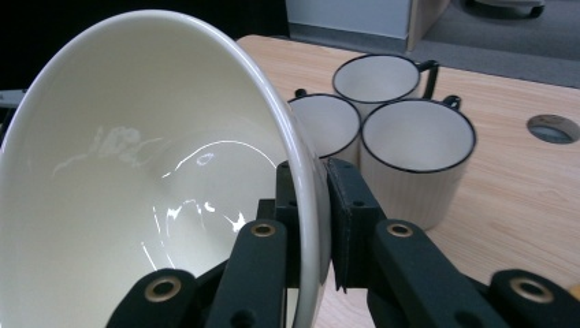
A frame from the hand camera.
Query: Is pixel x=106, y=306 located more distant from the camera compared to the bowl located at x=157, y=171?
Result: No.
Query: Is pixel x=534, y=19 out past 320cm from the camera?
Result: No.
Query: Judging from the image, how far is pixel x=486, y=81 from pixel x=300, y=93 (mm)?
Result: 270mm.
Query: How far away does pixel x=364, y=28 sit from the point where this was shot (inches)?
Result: 61.8in.
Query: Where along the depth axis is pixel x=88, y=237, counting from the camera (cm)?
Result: 14.3cm.
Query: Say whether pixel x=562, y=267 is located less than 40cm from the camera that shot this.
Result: Yes.
